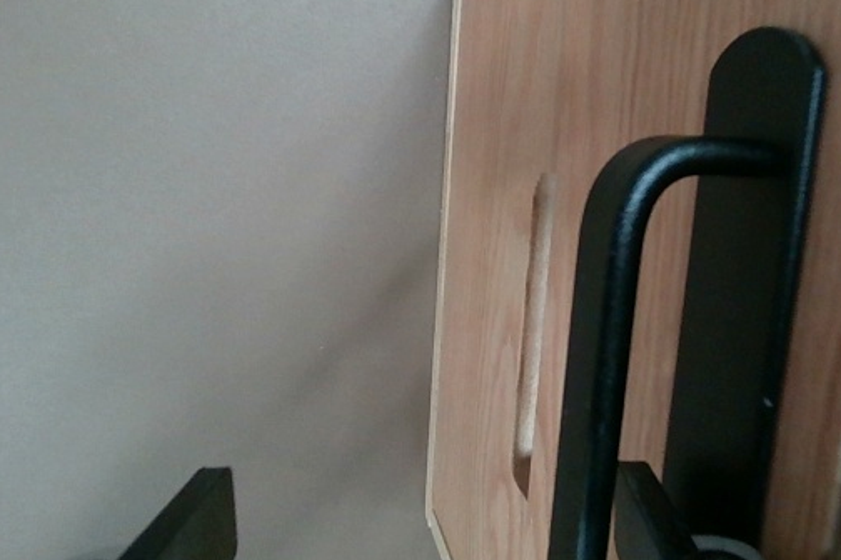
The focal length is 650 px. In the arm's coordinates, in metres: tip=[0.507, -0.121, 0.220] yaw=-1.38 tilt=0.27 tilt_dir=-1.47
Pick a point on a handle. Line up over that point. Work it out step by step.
Handle: at (598, 380)
Spot straight below the gripper: (346, 263)
Offset right in the picture ≈ 0.026 m
Offset up in the picture ≈ 0.033 m (measured in the arm's xy plane; from this camera angle, the point appears below the landing spot)
Picture right, in the arm's axes = (cos(yaw), sin(yaw)) = (cos(-1.38), sin(-1.38)) = (0.190, -0.982)
Picture up, in the arm's axes = (-sin(yaw), cos(yaw)) = (0.982, 0.190)
Move = offset right × picture right + offset up × picture up = 0.026 × (0.190, -0.982) + 0.033 × (0.982, 0.190) = (0.037, -0.019) m
Target = tip + move = (0.507, -0.121) + (0.037, -0.019) = (0.544, -0.140) m
Length of the move = √(0.037² + (-0.019)²) = 0.042 m
Lined up before the move (within 0.02 m)? 0.042 ≥ 0.02, so no
